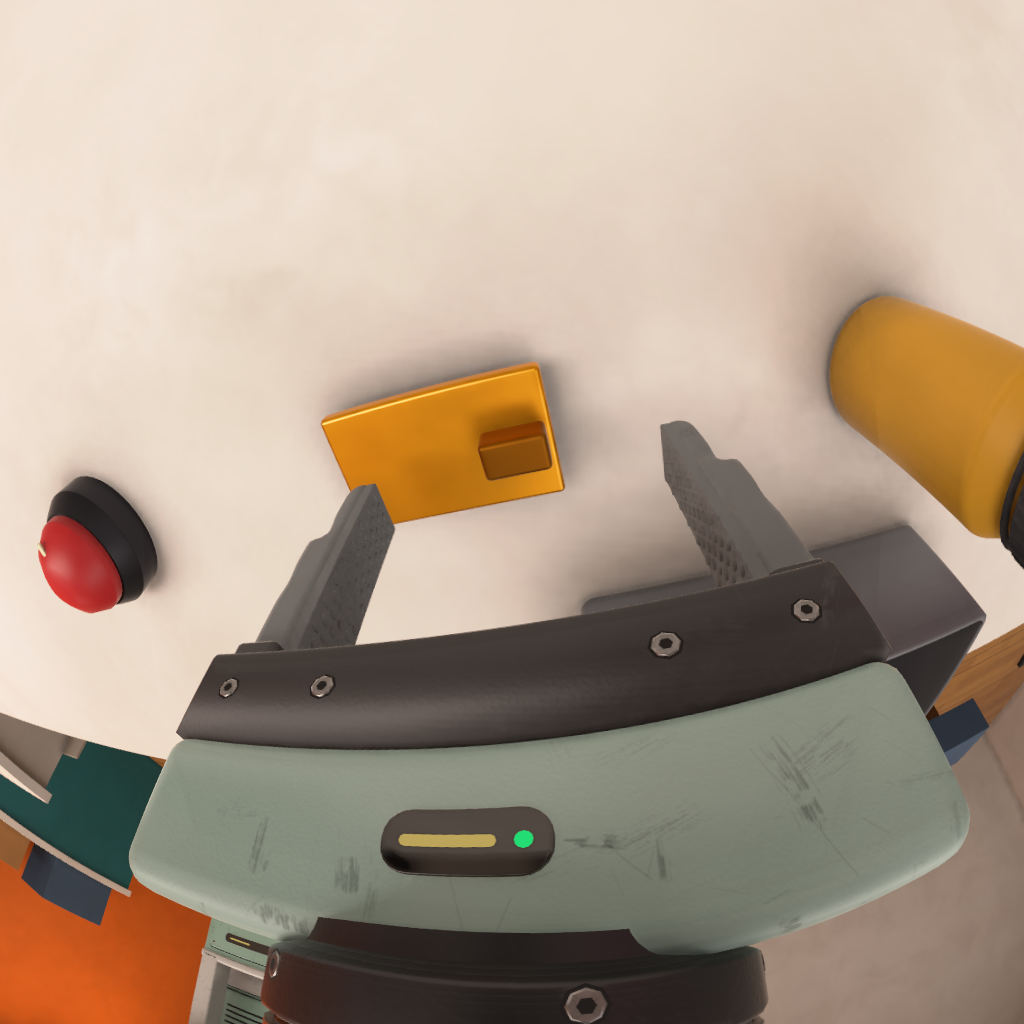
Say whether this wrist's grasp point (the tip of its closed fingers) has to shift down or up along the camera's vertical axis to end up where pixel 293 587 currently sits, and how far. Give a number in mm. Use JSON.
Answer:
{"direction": "down", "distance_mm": 30}

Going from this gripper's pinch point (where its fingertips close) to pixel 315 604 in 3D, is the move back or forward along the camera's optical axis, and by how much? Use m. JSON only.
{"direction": "back", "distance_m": 0.048}

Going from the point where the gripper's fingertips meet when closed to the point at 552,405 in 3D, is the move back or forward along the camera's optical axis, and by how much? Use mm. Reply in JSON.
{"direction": "forward", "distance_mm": 38}

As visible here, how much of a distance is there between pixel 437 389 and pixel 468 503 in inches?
1.99

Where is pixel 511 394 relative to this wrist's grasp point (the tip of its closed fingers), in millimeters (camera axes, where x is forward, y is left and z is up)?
(17, 3, 32)

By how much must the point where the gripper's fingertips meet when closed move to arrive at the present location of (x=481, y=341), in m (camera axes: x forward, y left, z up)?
(0.023, 0.014, 0.056)

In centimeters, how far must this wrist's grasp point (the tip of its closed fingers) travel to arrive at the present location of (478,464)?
3.8

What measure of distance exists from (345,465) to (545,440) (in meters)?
0.084

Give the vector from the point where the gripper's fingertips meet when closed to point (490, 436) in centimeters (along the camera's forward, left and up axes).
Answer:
(1.7, 1.0, 1.7)

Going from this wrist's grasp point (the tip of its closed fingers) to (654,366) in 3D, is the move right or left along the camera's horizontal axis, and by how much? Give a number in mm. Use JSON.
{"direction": "right", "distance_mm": 56}

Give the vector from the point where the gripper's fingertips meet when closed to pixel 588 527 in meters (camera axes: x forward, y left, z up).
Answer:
(0.072, -0.034, -0.018)

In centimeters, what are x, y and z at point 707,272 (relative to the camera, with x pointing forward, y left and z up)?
(15.6, -7.6, 9.4)

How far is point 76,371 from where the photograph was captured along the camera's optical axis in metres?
0.172

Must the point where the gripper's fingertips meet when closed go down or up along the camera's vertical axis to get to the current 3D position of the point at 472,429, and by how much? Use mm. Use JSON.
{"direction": "up", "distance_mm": 21}

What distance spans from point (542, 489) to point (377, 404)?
0.244 feet

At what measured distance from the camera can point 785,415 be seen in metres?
0.188

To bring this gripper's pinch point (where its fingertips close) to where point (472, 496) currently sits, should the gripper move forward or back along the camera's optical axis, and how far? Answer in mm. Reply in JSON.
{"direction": "forward", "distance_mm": 42}

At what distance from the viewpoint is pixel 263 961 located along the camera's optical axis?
0.377 meters

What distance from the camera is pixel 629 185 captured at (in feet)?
0.459

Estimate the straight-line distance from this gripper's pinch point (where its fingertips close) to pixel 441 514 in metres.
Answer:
0.059
